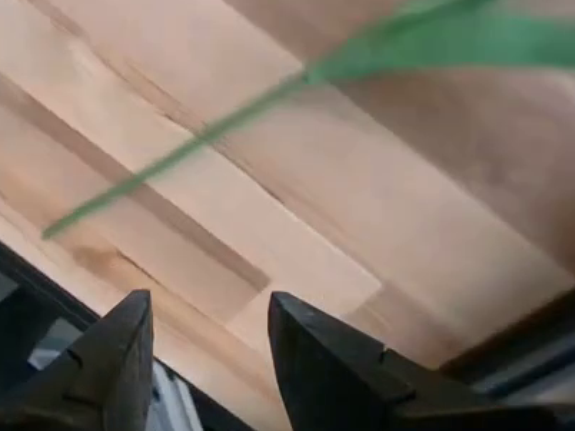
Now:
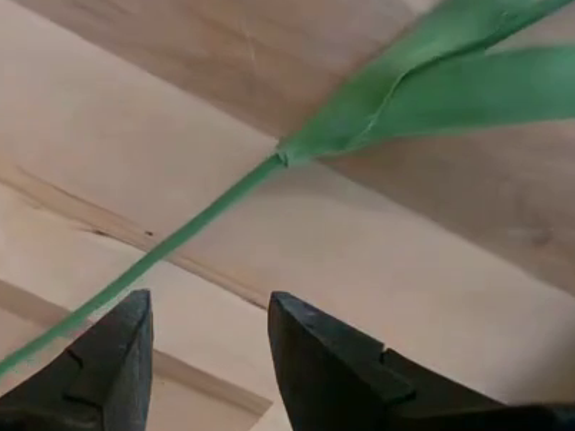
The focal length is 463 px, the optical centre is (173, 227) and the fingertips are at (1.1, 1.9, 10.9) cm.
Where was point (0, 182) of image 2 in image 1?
[110, 69]
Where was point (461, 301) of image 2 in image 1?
[429, 222]
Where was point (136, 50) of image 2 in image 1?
out of view
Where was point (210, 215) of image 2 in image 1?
[247, 113]
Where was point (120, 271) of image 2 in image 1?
[175, 148]
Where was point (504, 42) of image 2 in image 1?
[482, 7]
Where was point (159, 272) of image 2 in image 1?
[202, 154]
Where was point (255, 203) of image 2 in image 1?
[286, 111]
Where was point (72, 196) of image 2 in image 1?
[156, 87]
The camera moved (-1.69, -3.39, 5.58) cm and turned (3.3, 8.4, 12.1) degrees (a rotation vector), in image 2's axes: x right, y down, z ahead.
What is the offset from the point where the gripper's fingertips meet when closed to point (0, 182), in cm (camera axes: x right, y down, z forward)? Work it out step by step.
Same point in image 1: (110, 69)
Lens distortion: small
Without the rotation = (110, 69) rotated by (-3.3, -8.4, -12.1) degrees = (11, 117)
Disparity in y = 117 - 182 = -65 px
Pixels from centre = 117 - 227 = -110 px
Depth = (focal length * move down - pixels from centre * move ahead) / disparity = (463 * (-3.39) - (-110) * 5.58) / (-65) = (-1569.57 - (-613.8)) / (-65) = -955.77 / (-65) = 14.7 cm
Right of the camera = (x - centre x) * depth / focal length = (0 - 173) * 14.7 / 463 = -5.5 cm
Down from the camera = (y - centre y) * depth / focal length = (182 - 227) * 14.7 / 463 = -1.4 cm
Offset = (right, down, depth) - fingertips = (-5.5, -1.4, 14.7) - (1.1, 1.9, 10.9) = (-6.6, -3.3, 3.8) cm
If I closed now, would that point be between the fingertips? no
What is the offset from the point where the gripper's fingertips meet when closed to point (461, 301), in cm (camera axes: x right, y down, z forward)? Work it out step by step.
Same point in image 1: (429, 222)
Lens distortion: small
Without the rotation = (429, 222) rotated by (-3.3, -8.4, -12.1) degrees = (343, 205)
Disparity in x = 343 - 461 = -118 px
Pixels from centre = 343 - 173 = 170 px
Depth = (focal length * move right - pixels from centre * move ahead) / disparity = (463 * (-1.69) - 170 * 5.58) / (-118) = (-782.47 - 948.6) / (-118) = -1731.07 / (-118) = 14.7 cm
Right of the camera = (x - centre x) * depth / focal length = (461 - 173) * 14.7 / 463 = 9.1 cm
Down from the camera = (y - centre y) * depth / focal length = (301 - 227) * 14.7 / 463 = 2.3 cm
Offset = (right, down, depth) - fingertips = (9.1, 2.3, 14.7) - (1.1, 1.9, 10.9) = (8.0, 0.4, 3.8) cm
If I closed now, would that point be between the fingertips? no
